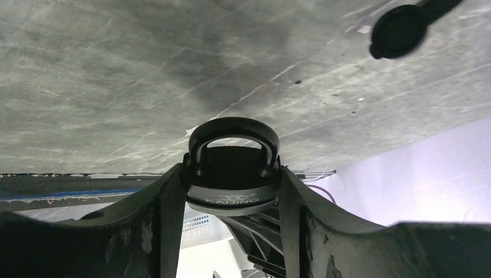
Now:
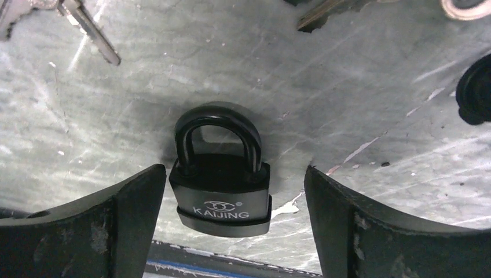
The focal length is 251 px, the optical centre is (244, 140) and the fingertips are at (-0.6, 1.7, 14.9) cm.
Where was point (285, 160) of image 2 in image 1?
[223, 80]
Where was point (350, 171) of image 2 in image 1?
[271, 88]
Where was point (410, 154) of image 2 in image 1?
[316, 75]
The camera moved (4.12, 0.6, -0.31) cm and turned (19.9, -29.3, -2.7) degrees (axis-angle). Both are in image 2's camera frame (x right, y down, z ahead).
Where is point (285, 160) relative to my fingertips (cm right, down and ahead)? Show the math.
Match in image 1: (223, 80)
Lens distortion: small
Corrected for the turn = (223, 80) rotated by (-19.9, 29.3, 2.7) degrees = (360, 171)
Parallax in x = 360 - 285 = 75 px
Pixels from centre = 360 - 244 = 116 px
Depth = (focal length × move right - pixels from centre × move ahead) / parallax = (251 × 4.12 - 116 × (-0.31)) / 75 = (1034.12 - (-35.96)) / 75 = 1070.08 / 75 = 14.3 cm
Right of the camera = (x - centre x) × depth / focal length = (285 - 244) × 14.3 / 251 = 2.3 cm
Down from the camera = (y - centre y) × depth / focal length = (160 - 140) × 14.3 / 251 = 1.1 cm
Offset = (right, down, depth) - fingertips = (2.3, 1.1, 14.3) - (-0.6, 1.7, 14.9) = (2.9, -0.6, -0.6) cm
Between the fingers? maybe
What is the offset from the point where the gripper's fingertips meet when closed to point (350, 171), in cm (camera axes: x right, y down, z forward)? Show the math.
Match in image 1: (271, 88)
Lens distortion: small
Corrected for the turn = (271, 88) rotated by (-19.9, 29.3, 2.7) degrees = (424, 182)
Parallax in x = 424 - 350 = 74 px
Pixels from centre = 424 - 244 = 180 px
Depth = (focal length × move right - pixels from centre × move ahead) / parallax = (251 × 4.12 - 180 × (-0.31)) / 74 = (1034.12 - (-55.8)) / 74 = 1089.92 / 74 = 14.7 cm
Right of the camera = (x - centre x) × depth / focal length = (350 - 244) × 14.7 / 251 = 6.2 cm
Down from the camera = (y - centre y) × depth / focal length = (171 - 140) × 14.7 / 251 = 1.8 cm
Offset = (right, down, depth) - fingertips = (6.2, 1.8, 14.7) - (-0.6, 1.7, 14.9) = (6.8, 0.1, -0.2) cm
Between the fingers? no
